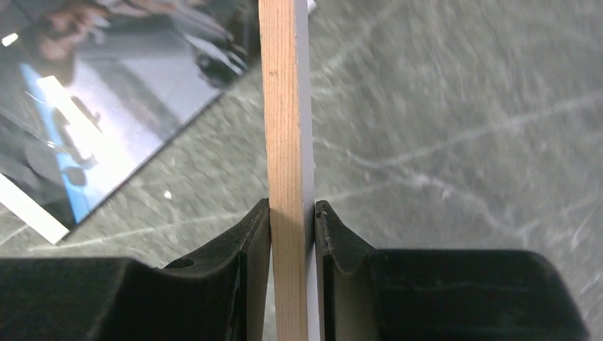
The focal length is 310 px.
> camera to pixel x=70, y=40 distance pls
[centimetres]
The distance from the camera to pixel x=70, y=40 is 24.0 cm.
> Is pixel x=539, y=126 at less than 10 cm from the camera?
no
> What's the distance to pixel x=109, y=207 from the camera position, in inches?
The distance from the camera to pixel x=109, y=207 is 10.3 in.
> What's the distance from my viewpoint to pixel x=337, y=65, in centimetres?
Pixel x=337, y=65 is at a depth of 28.0 cm.
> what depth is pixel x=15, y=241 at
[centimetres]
From where the picture was taken, pixel x=15, y=241 is about 25.3 cm away.
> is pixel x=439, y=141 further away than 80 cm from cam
no
